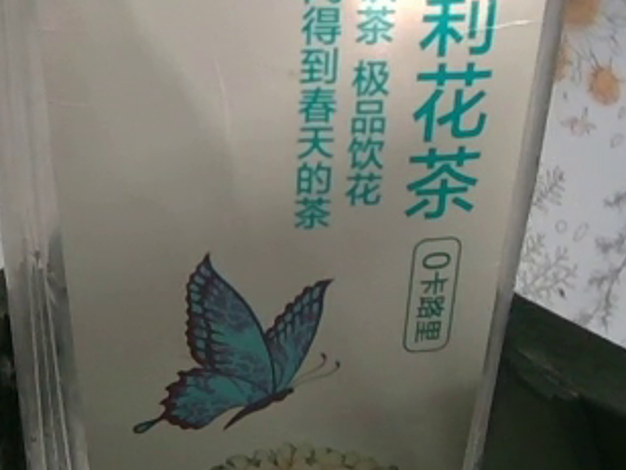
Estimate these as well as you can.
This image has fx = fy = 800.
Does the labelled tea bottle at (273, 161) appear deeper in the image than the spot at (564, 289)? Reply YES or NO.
NO.
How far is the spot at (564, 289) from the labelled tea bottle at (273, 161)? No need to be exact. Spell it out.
Forty centimetres.
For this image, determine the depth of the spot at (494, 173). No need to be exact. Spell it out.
Eight centimetres.
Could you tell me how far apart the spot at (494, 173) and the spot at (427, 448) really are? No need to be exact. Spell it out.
Three centimetres.
